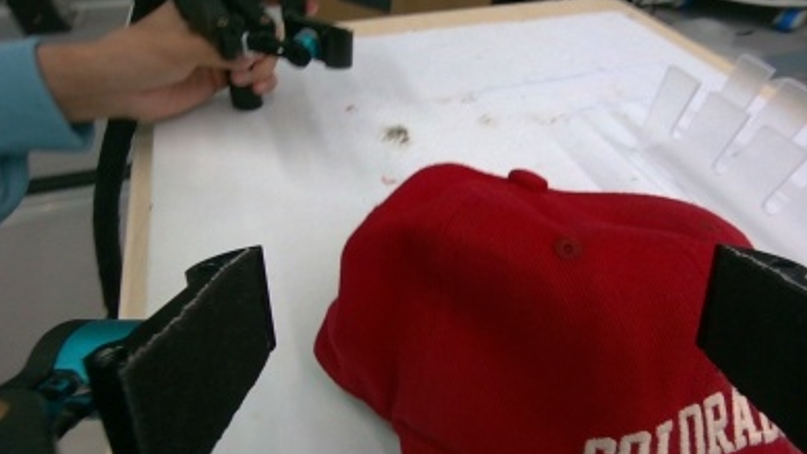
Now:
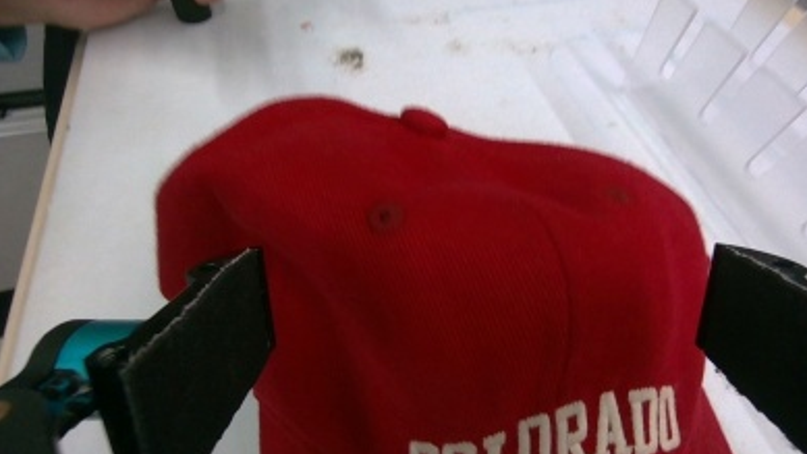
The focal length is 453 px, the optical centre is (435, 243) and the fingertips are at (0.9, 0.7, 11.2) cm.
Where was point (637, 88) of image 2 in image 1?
[648, 147]
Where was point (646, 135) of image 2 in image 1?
[665, 186]
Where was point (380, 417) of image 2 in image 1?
[551, 427]
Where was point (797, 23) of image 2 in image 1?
[771, 98]
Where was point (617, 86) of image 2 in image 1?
[630, 147]
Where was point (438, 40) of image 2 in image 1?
[470, 115]
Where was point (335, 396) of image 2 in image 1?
[504, 414]
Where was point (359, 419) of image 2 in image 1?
[529, 433]
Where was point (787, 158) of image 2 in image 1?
[799, 197]
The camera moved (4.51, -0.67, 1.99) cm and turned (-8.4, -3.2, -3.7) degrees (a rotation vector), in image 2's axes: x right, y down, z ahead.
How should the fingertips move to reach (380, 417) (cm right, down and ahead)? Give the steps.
In image 1: (551, 427)
Lens distortion: small
With the camera's turn undone = (551, 427) rotated by (8.4, 3.2, 3.7) degrees = (562, 363)
Shift in x = 562 − 380 = 182 px
Pixels from centre = 562 − 435 = 127 px
Depth = (focal length × move right − pixels from centre × move ahead) / shift = (453 × 4.51 − 127 × 1.99) / 182 = (2043.03 − 252.73) / 182 = 1790.3 / 182 = 9.8 cm
Right of the camera = (x − centre x) × depth / focal length = (380 − 435) × 9.8 / 453 = -1.2 cm
Down from the camera = (y − centre y) × depth / focal length = (417 − 243) × 9.8 / 453 = 3.8 cm
From the fingertips = (right, down, depth) − fingertips = (-1.2, 3.8, 9.8) − (0.9, 0.7, 11.2) = (-2.1, 3.1, -1.4) cm
Would closing now pinch that exact spot? no
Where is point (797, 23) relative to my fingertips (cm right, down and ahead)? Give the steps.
In image 1: (771, 98)
Lens distortion: small
With the camera's turn undone = (771, 98) rotated by (8.4, 3.2, 3.7) degrees = (846, 38)
Shift in x = 846 − 797 = 49 px
Pixels from centre = 846 − 435 = 411 px
Depth = (focal length × move right − pixels from centre × move ahead) / shift = (453 × 4.51 − 411 × 1.99) / 49 = (2043.03 − 817.89) / 49 = 1225.14 / 49 = 25.0 cm
Right of the camera ≈ 20.2 cm
Down from the camera ≈ -12.2 cm
From the fingertips = (right, down, depth) − fingertips = (20.2, -12.2, 25.0) − (0.9, 0.7, 11.2) = (19.3, -12.9, 13.8) cm
Would closing now pinch that exact spot? no
